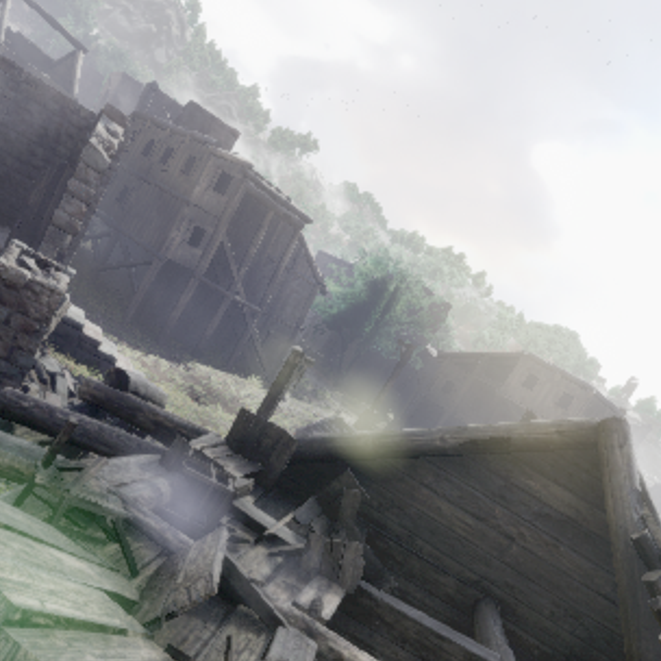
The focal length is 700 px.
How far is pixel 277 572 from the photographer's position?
7313 mm

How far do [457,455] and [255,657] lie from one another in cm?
575

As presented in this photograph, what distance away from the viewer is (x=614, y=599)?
32.5 ft

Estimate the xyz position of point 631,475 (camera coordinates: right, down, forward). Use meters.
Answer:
(3.94, 1.95, 9.20)

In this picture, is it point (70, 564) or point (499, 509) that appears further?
point (499, 509)

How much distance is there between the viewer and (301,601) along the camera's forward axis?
21.1 ft

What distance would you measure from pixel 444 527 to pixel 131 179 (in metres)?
32.2

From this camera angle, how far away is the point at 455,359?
5227 cm

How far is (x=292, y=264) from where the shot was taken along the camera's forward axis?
4223cm

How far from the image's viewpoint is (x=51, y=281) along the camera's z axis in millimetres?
13792

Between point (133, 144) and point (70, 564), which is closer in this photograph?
point (70, 564)

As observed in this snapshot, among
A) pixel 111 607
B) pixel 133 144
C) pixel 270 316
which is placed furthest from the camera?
pixel 270 316

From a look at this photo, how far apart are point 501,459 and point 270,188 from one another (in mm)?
28092

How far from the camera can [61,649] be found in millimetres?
2614

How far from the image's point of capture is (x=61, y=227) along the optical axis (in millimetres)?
19991

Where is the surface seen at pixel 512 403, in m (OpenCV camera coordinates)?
(11.24, 4.85, 44.08)

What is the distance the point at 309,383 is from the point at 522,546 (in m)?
36.4

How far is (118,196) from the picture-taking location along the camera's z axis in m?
38.3

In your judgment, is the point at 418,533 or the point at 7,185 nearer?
the point at 418,533

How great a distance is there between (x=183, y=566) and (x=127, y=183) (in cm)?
3550

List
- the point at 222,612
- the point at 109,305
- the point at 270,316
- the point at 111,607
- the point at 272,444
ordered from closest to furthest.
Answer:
the point at 111,607, the point at 222,612, the point at 272,444, the point at 109,305, the point at 270,316

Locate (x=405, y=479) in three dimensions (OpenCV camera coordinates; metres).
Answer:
(1.14, 2.32, 10.47)

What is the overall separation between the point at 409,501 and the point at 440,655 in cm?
299
